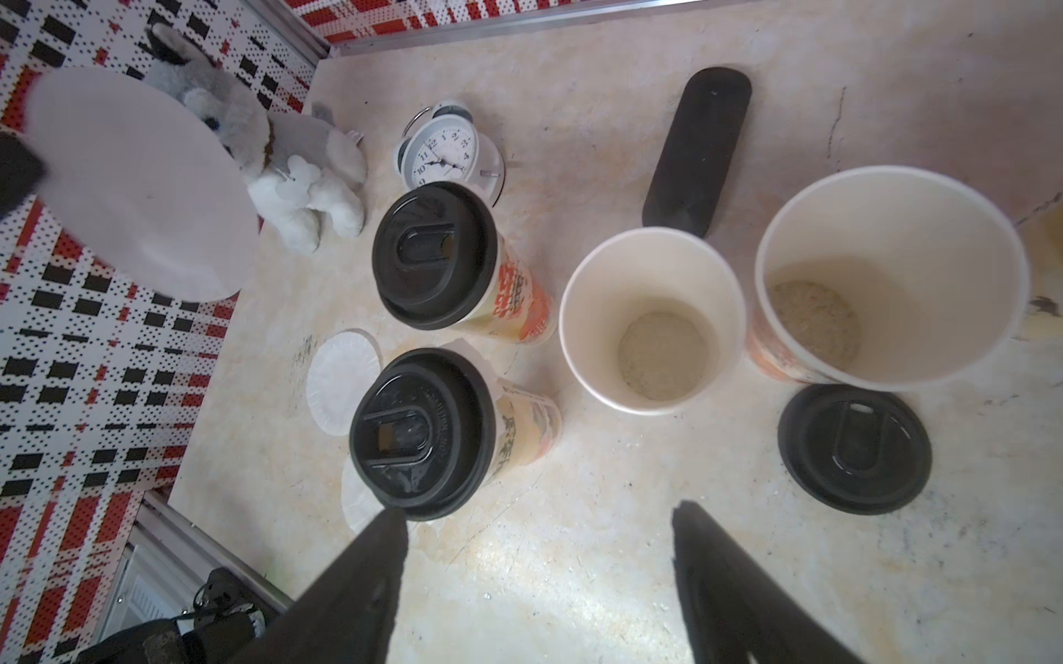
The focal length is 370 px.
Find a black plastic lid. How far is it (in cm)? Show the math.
Pixel: (422, 427)
Opposite edges: (362, 400), (488, 464)
Apparent size = sqrt((488 - 362)^2 + (464 - 400)^2) = 141 px
Actual size ≈ 8.1 cm
Distance from the camera = focal length * actual size / apparent size = 370 * 8.1 / 141 = 21.3 cm
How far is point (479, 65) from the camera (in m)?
0.500
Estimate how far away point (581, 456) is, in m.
0.351
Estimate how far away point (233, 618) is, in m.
0.422
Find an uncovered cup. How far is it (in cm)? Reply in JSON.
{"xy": [894, 236], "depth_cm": 18.6}
